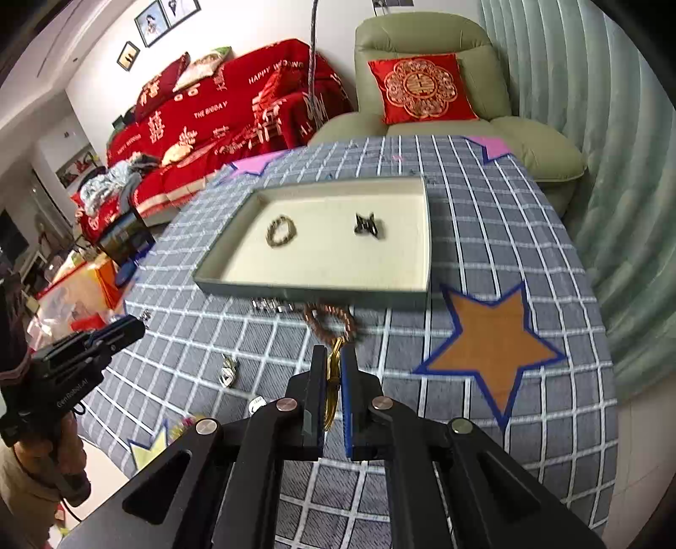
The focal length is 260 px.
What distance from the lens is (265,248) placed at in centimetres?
36.3

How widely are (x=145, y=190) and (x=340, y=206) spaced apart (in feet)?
5.526

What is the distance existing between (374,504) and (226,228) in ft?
1.314

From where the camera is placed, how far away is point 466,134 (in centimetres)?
70.0

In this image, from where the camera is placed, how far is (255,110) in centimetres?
132.1

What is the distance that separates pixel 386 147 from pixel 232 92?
150.8 cm

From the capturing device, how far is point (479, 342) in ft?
0.697

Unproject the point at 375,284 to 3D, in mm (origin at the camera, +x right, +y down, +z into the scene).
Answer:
(48, -4, 280)

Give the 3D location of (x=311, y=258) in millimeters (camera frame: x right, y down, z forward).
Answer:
(-25, -38, 327)

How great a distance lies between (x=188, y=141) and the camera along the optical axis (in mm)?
1525

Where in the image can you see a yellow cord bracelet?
(334, 380)

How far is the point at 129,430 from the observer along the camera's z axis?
226mm

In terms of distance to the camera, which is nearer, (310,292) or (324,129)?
(310,292)

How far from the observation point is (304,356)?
24.9 centimetres

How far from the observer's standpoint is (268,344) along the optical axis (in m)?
0.267

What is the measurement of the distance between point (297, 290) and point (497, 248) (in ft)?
0.808

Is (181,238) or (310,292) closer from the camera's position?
(310,292)
